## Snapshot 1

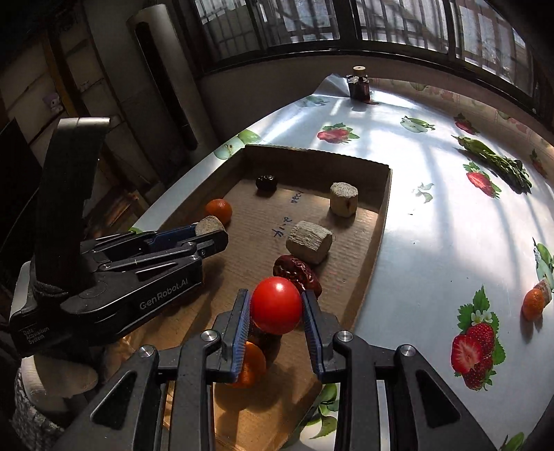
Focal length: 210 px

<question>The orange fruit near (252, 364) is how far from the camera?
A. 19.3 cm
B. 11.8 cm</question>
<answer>B</answer>
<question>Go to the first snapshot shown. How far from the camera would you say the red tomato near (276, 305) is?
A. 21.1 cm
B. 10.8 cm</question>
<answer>B</answer>
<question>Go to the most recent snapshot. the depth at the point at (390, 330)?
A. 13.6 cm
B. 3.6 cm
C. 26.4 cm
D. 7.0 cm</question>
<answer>A</answer>
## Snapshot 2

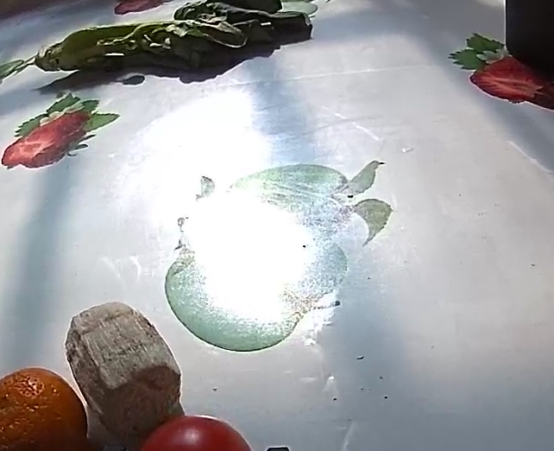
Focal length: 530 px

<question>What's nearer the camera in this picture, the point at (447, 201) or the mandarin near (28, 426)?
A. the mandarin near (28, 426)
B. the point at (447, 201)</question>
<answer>A</answer>
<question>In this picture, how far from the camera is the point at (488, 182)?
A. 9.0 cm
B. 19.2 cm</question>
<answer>B</answer>
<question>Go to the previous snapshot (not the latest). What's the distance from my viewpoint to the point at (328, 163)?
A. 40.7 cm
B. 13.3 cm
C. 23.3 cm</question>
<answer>C</answer>
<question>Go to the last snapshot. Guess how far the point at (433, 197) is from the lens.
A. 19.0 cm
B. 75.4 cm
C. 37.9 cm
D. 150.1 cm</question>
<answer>A</answer>
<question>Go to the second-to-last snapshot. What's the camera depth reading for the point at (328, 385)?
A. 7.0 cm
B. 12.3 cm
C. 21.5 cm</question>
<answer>B</answer>
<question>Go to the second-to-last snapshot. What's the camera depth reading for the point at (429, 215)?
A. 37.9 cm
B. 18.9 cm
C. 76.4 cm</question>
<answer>B</answer>
